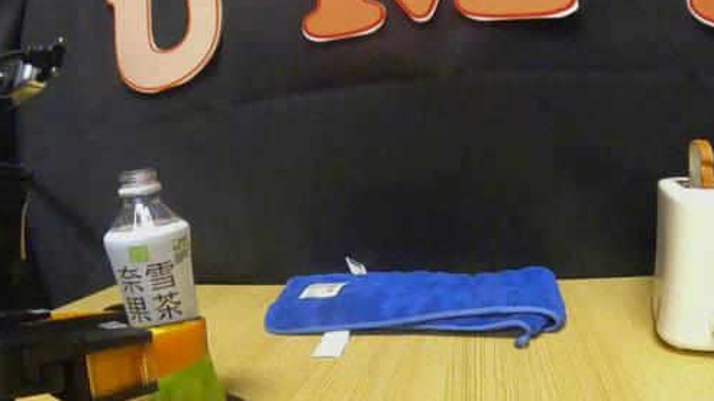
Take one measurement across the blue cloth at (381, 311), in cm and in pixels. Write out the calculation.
Physical size ≈ 33.7 cm
Opposite edges: (265, 315), (563, 305)
Size in pixels = √((563 − 265)² + (315 − 305)²) = 298 px
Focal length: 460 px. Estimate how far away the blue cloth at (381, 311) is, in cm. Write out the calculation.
Distance = focal length × physical size ÷ size in pixels = 460 × 33.7 ÷ 298 = 52.0 cm
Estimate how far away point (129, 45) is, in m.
0.663
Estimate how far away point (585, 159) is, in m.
0.500
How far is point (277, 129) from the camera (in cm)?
63.1
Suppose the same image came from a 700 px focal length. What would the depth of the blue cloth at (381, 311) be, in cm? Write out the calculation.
Distance = focal length × physical size ÷ size in pixels = 700 × 33.7 ÷ 298 = 79.2 cm
